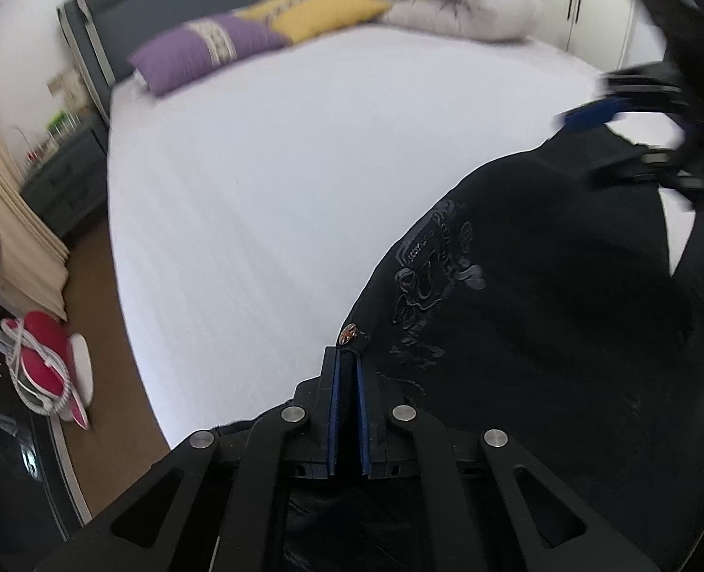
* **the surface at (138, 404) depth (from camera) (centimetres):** 73.4
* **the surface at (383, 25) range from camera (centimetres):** 70.0
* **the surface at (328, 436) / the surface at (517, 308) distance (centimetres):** 12.7
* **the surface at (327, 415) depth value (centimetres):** 8.0
